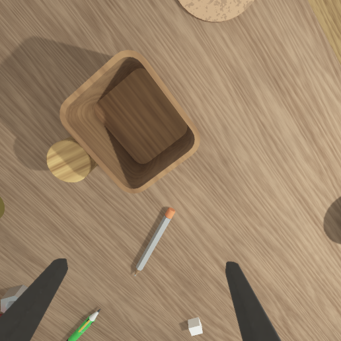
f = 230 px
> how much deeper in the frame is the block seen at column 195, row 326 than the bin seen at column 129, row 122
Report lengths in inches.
3.4
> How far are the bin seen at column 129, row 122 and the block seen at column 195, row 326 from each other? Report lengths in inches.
12.7
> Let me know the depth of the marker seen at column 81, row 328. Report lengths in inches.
14.2
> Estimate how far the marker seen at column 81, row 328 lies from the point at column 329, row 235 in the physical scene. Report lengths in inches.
15.7
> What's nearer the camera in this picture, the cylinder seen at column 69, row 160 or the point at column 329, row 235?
cylinder seen at column 69, row 160
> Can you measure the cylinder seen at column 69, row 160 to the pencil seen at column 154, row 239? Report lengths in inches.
6.0
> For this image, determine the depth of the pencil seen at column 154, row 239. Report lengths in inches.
12.3
